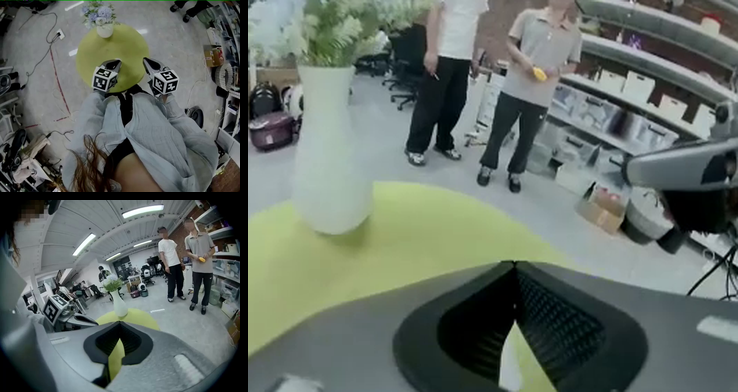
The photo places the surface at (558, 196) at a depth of 1.440 m.
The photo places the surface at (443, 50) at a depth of 0.948 m.
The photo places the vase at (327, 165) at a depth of 0.150 m.
